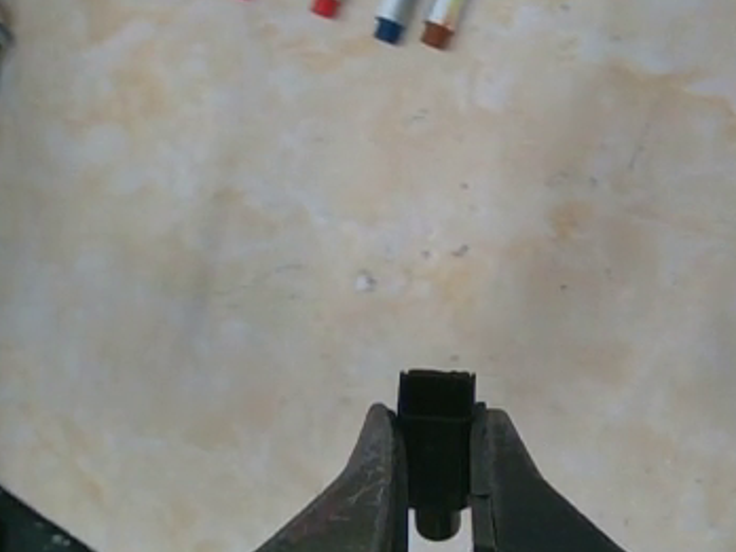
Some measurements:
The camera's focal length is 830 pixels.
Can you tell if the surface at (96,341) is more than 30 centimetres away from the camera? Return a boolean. true
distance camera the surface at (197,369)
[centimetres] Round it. 37 centimetres
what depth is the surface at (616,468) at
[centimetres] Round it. 26 centimetres
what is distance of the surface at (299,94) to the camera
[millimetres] 343 millimetres
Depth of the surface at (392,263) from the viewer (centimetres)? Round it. 31 centimetres
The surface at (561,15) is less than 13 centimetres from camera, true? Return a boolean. false
